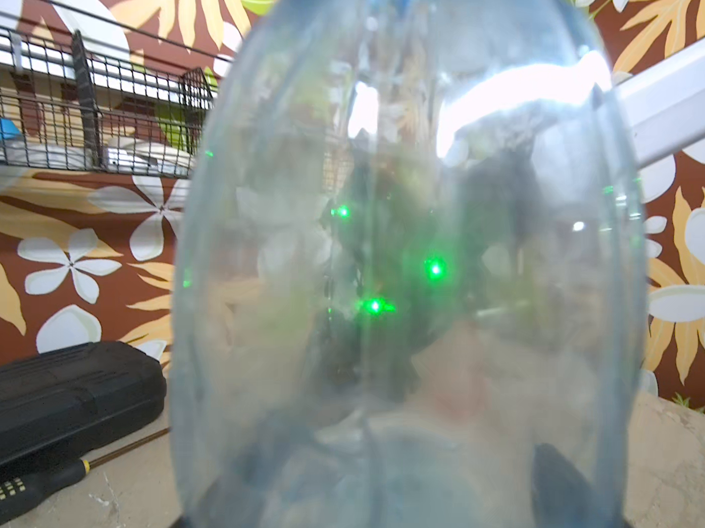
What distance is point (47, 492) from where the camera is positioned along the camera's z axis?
340 mm

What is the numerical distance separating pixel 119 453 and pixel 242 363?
40.2 centimetres

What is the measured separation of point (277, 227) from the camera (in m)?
0.106

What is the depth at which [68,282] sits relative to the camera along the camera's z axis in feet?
1.687

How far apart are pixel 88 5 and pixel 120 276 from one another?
323 millimetres

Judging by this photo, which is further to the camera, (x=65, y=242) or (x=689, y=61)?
(x=65, y=242)

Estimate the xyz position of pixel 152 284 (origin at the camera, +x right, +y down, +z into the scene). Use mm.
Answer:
(-302, 30, 574)

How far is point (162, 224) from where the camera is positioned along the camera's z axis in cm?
56.8

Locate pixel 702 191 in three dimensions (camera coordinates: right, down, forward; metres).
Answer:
(0.570, -0.112, 0.478)

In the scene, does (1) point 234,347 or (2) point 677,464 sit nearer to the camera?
(1) point 234,347

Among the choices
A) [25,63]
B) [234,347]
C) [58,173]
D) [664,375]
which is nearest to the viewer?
[234,347]

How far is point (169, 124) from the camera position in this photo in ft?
1.734

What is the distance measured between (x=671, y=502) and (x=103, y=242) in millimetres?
766

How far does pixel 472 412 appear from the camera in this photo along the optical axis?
0.260 feet

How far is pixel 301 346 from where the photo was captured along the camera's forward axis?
0.094 meters

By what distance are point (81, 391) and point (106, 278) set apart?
197mm

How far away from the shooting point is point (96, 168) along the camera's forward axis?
1.289 ft

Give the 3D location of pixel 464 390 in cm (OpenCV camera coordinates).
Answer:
(3.0, 3.2, 8.6)

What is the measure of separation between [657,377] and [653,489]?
1.053 feet

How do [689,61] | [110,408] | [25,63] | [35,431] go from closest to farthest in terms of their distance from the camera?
[689,61]
[35,431]
[110,408]
[25,63]

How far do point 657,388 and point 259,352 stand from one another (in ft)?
2.538

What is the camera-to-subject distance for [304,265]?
10.1 centimetres

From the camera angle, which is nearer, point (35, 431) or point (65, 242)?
point (35, 431)
